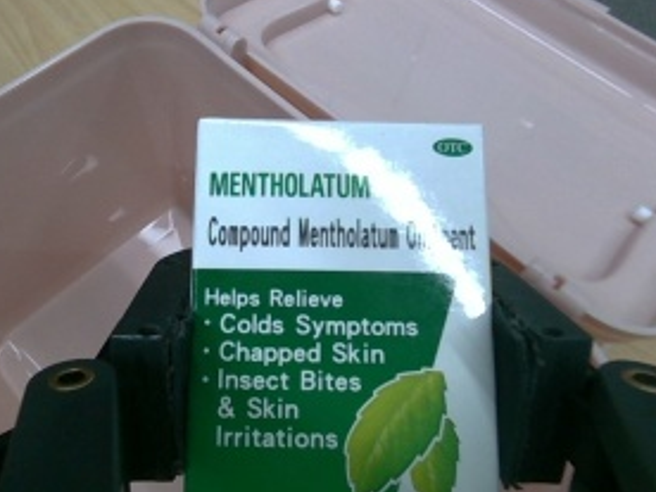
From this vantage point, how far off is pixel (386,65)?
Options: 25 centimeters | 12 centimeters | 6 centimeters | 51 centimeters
25 centimeters
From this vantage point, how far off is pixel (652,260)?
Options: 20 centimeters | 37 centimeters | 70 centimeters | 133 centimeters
20 centimeters
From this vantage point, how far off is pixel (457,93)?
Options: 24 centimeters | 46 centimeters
24 centimeters
